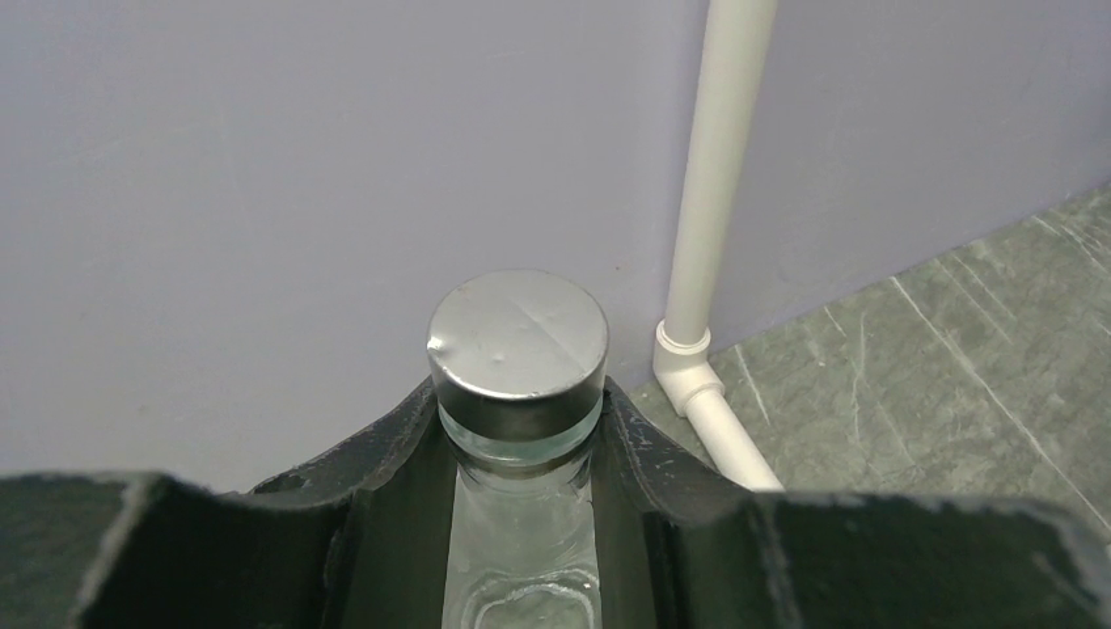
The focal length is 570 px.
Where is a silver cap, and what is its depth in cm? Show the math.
Location: (519, 330)
Opposite edges: (429, 355), (605, 355)
Size in pixels = 605 − 429 = 176 px
True size ≈ 3.1 cm
Depth = focal length × true size / size in pixels = 570 × 3.1 / 176 = 10.0 cm
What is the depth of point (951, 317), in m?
0.41
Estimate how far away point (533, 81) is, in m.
0.23
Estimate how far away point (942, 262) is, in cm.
44.8
